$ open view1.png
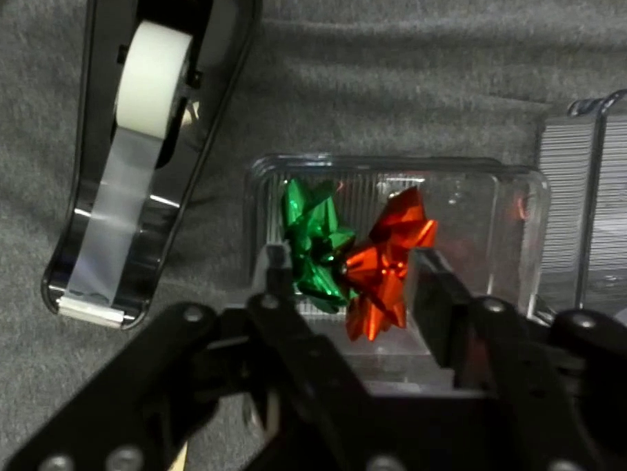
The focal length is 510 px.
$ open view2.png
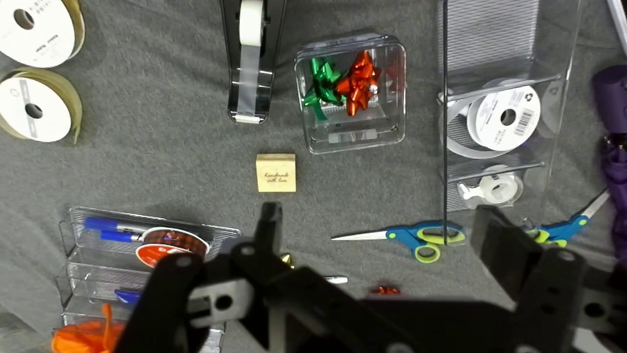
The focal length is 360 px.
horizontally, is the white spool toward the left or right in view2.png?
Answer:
Right.
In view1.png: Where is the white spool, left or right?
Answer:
Left.
